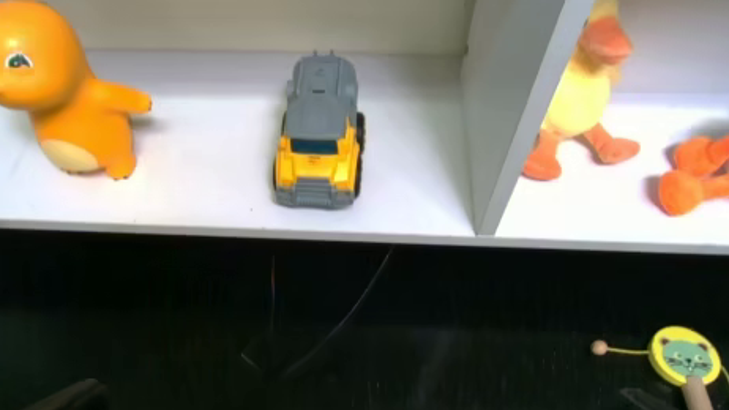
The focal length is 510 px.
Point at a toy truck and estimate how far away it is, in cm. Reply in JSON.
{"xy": [317, 160], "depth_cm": 34.3}
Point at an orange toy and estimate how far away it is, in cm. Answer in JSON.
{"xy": [30, 71], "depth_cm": 30.5}
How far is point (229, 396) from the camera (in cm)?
40.1
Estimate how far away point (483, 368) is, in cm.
40.7
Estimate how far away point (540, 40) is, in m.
0.243
